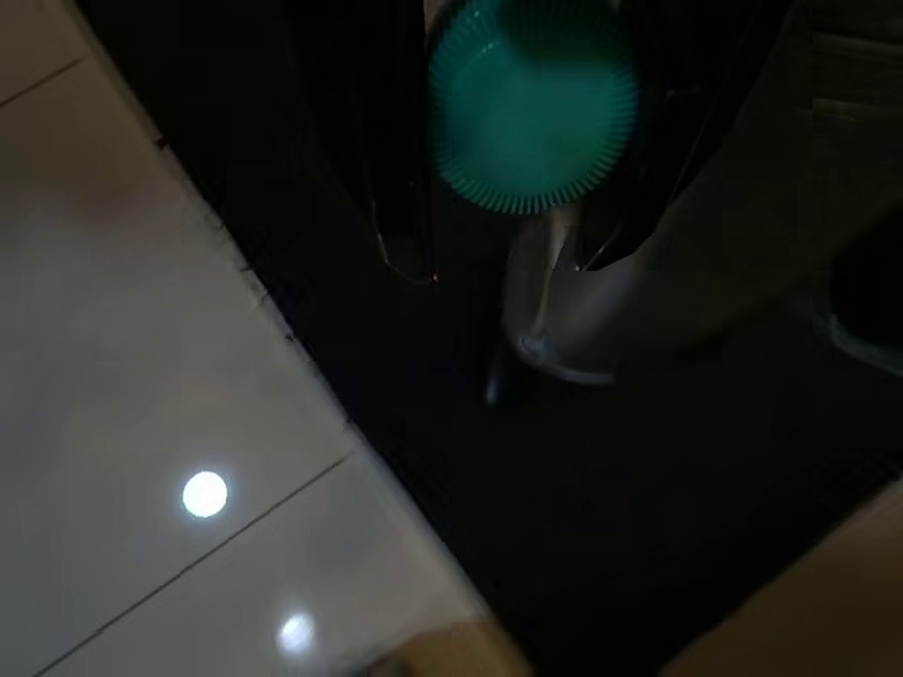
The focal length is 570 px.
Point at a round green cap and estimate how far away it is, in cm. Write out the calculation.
Location: (534, 120)
Endpoints: (426, 107), (639, 107)
Size in pixels = 639 − 426 = 213 px
Physical size ≈ 2.9 cm
Distance = focal length × physical size / size in pixels = 570 × 2.9 / 213 = 7.8 cm
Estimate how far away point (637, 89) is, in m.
0.08
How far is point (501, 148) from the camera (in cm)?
8.3
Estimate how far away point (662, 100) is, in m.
0.07
